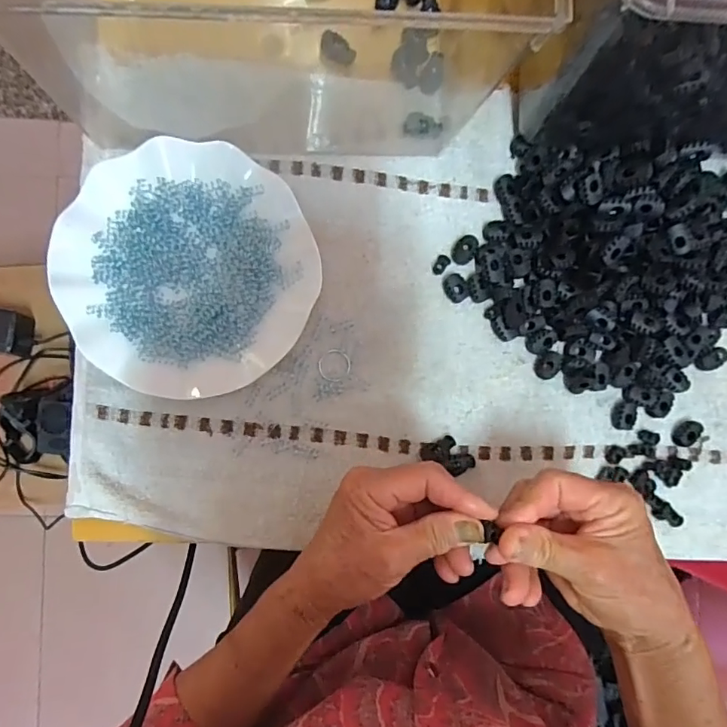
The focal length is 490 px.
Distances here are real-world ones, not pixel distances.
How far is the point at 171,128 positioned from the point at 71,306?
0.499ft

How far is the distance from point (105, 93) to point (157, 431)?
248 millimetres

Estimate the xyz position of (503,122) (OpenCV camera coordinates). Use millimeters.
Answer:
(106, -186, 421)

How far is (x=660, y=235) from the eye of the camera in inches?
15.50

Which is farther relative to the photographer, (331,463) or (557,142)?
(557,142)

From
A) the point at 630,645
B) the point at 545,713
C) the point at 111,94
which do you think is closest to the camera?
the point at 630,645

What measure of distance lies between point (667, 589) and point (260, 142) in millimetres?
404

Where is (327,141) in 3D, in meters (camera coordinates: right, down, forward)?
(-0.032, -0.171, 0.401)

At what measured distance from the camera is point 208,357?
351 millimetres

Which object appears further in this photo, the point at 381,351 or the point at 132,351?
the point at 381,351

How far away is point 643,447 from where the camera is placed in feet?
1.351

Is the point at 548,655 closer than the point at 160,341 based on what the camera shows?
No

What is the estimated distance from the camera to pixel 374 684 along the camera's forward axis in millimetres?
308

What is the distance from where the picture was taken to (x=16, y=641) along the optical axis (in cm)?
126.2

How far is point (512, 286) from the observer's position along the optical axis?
0.406m

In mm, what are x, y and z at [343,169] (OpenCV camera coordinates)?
(-19, -149, 400)

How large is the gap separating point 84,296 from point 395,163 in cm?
25.8

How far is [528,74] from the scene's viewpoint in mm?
427

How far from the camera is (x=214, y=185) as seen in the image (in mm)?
366

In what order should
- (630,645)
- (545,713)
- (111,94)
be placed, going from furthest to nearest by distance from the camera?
(545,713) > (111,94) > (630,645)

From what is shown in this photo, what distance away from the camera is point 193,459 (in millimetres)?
352

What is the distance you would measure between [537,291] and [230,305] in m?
0.234

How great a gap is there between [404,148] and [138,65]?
212mm
